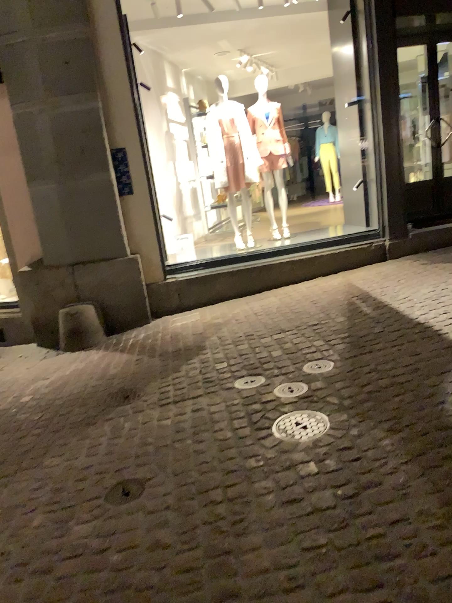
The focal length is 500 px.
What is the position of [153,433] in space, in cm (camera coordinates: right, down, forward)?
(-41, 79, 286)

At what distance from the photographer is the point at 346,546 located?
5.68 feet

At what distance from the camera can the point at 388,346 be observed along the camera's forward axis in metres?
3.36

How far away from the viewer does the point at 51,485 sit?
2531 mm

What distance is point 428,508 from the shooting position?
184 cm

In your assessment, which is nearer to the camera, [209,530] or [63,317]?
[209,530]

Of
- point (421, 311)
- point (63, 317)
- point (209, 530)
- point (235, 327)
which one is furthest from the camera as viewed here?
point (63, 317)

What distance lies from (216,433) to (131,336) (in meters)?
2.24

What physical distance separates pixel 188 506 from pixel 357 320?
232 centimetres

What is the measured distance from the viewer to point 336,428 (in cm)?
251

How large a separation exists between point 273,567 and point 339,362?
5.79 feet

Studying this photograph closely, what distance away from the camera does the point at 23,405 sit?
371 cm

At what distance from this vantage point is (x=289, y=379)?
3.21 m

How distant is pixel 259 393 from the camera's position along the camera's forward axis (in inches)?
122

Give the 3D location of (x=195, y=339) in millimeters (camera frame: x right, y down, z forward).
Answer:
(-254, 381, 4297)

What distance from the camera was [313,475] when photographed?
7.09ft

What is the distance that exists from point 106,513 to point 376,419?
53.8 inches

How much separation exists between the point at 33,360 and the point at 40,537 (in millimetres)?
2810

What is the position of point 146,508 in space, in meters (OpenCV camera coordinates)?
(-0.34, 0.93, 2.17)

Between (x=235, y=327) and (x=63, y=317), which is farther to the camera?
(x=63, y=317)

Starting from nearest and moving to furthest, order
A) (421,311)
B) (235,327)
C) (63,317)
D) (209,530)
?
(209,530) < (421,311) < (235,327) < (63,317)

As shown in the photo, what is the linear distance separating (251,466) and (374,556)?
29.6 inches
